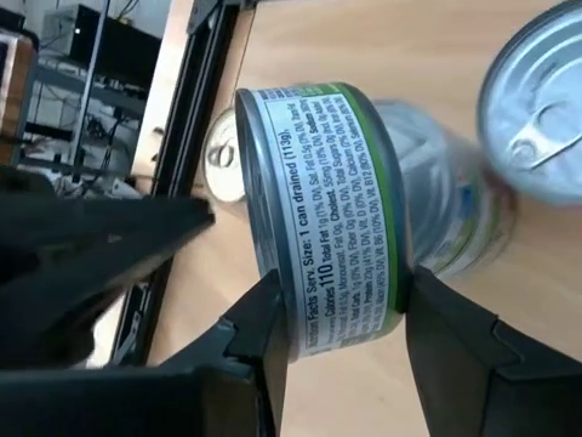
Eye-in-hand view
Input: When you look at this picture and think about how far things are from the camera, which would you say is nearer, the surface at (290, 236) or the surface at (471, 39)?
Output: the surface at (290, 236)
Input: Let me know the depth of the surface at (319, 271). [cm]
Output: about 8.9 cm
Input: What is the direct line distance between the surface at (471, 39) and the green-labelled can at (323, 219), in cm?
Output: about 21.2 cm
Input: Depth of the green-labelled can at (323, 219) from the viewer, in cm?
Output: about 8.8 cm
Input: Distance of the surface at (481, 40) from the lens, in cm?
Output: about 23.1 cm
